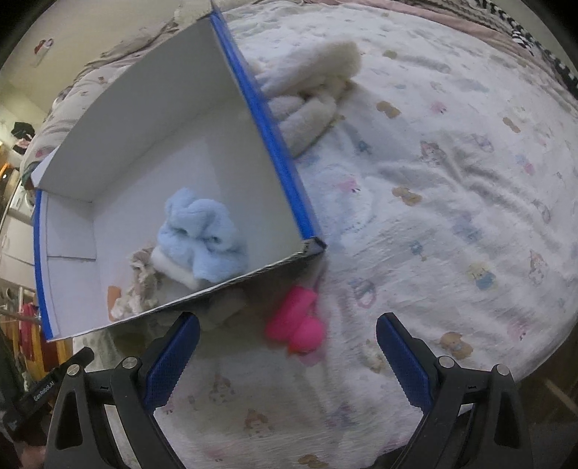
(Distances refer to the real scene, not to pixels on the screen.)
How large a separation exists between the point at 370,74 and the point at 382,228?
9.15 inches

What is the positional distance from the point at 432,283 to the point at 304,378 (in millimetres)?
127

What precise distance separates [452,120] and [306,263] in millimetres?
231

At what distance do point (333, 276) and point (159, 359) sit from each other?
0.140 m

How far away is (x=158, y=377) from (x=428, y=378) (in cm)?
9.5

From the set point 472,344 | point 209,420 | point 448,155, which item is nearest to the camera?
point 472,344

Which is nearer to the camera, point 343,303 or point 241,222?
point 343,303

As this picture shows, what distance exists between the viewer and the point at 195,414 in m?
0.159

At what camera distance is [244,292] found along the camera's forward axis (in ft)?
0.638

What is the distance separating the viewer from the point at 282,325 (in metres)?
0.151

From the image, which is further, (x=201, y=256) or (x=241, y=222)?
(x=241, y=222)

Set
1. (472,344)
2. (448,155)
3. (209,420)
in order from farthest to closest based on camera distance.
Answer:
1. (448,155)
2. (209,420)
3. (472,344)

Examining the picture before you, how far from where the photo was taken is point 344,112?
232 mm

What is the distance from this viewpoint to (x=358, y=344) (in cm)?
15.4

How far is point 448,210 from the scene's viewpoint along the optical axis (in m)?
0.164

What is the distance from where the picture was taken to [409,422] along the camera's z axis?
0.114 m

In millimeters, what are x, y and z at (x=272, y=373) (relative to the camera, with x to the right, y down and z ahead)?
(-14, 114, 163)

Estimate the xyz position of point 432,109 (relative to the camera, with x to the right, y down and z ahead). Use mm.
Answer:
(166, -151, 197)

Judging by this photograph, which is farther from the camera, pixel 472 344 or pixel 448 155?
pixel 448 155

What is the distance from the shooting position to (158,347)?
74mm

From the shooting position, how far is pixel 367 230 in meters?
0.182

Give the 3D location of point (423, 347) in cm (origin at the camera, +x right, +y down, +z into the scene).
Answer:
(5.3, 4.4, 7.0)

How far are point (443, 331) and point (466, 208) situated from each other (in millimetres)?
110
